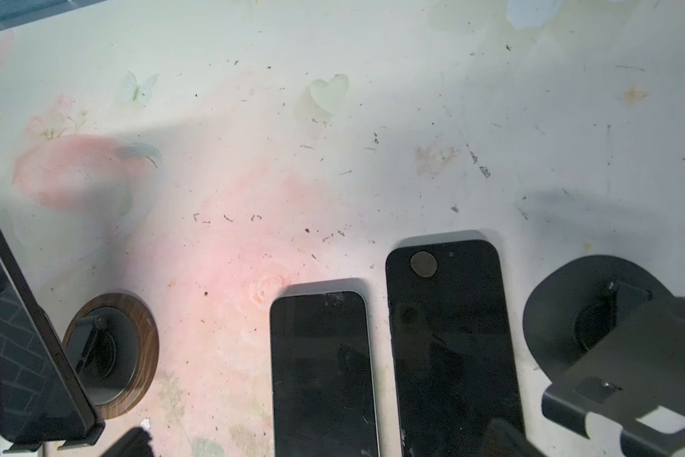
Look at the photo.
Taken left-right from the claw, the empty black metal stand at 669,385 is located 15.8 centimetres to the right.
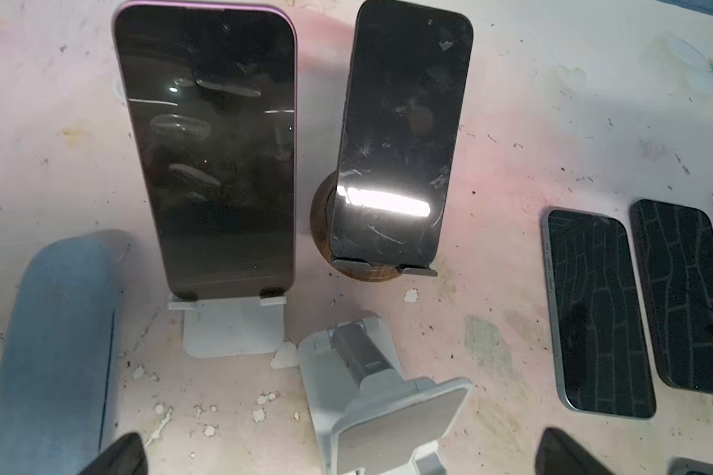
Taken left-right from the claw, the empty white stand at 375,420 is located 1.7 centimetres to the right.
